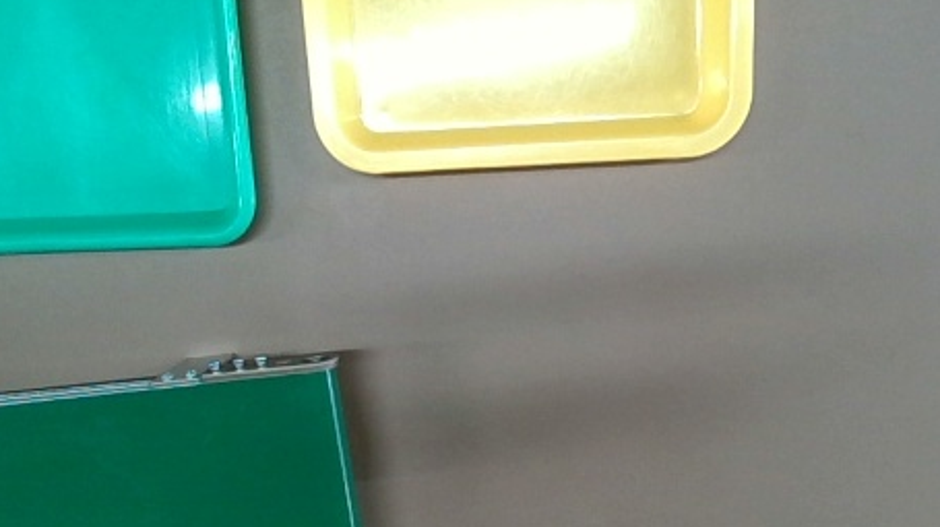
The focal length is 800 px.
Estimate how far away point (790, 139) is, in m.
0.51
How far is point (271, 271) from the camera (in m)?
0.54
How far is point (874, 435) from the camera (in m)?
0.55
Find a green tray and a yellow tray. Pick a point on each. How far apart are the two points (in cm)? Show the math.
Green tray: at (40, 218), depth ≈ 53.2 cm
Yellow tray: at (529, 135), depth ≈ 50.2 cm
Offset in the image plane ≈ 33.0 cm
Depth offset = 53.2 - 50.2 = 3.0 cm
Distance = √(offset in the image plane² + depth offset²) = √(33.0² + 3.0²) = 33.1 cm
